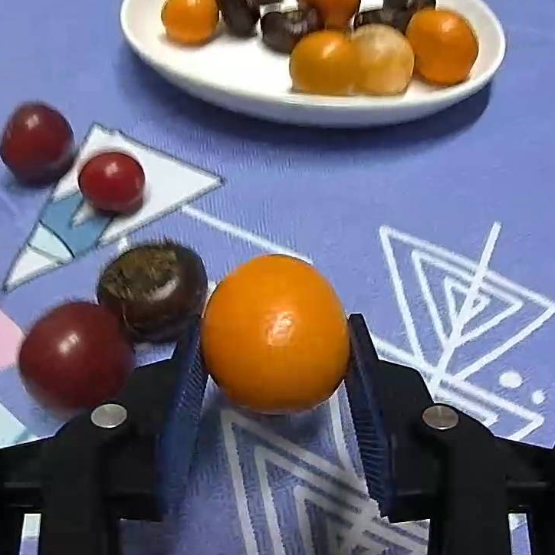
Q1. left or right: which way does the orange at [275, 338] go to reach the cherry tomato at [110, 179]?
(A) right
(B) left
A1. B

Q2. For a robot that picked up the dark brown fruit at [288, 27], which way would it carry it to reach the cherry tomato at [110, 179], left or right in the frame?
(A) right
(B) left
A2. B

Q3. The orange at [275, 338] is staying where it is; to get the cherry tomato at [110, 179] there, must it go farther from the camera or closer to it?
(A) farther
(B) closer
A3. B

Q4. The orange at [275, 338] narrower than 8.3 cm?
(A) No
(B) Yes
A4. B

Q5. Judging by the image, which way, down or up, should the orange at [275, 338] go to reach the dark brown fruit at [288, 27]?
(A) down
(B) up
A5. B

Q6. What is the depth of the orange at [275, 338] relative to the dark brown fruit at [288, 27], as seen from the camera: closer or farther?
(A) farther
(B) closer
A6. B

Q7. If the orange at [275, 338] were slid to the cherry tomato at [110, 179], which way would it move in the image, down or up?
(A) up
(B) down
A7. A

